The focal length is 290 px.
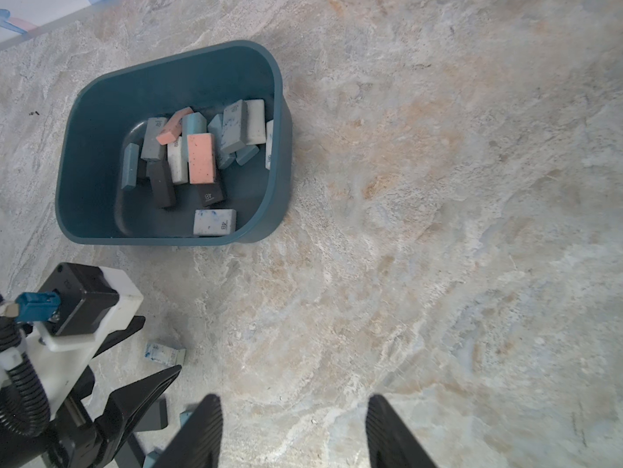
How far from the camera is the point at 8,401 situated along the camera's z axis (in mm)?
161

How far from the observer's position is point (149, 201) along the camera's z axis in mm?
331

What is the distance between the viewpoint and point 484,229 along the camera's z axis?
0.237 meters

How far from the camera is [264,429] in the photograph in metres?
0.258

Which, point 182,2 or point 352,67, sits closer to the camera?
point 352,67

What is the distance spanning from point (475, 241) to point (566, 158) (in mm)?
83

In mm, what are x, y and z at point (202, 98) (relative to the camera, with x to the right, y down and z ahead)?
(-116, -134, 312)

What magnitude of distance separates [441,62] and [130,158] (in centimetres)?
31.6

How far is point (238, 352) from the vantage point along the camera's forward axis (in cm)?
27.6

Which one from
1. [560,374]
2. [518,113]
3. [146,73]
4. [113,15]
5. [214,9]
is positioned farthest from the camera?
[113,15]

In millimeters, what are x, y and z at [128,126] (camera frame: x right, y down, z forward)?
(-218, -119, 345)

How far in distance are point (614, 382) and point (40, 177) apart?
2.089 feet

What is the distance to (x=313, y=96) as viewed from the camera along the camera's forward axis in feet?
0.975

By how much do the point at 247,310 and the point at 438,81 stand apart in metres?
0.258

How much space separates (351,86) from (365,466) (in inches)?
12.09

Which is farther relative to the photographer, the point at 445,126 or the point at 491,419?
the point at 445,126

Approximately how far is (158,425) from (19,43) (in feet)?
2.000

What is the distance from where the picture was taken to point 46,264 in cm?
37.0

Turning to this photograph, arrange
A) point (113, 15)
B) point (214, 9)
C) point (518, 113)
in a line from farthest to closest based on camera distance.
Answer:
point (113, 15), point (214, 9), point (518, 113)

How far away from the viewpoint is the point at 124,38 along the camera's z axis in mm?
393

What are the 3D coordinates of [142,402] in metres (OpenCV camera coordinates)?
(-0.131, 0.122, 0.219)

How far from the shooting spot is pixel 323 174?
28.1cm

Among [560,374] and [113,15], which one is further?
[113,15]
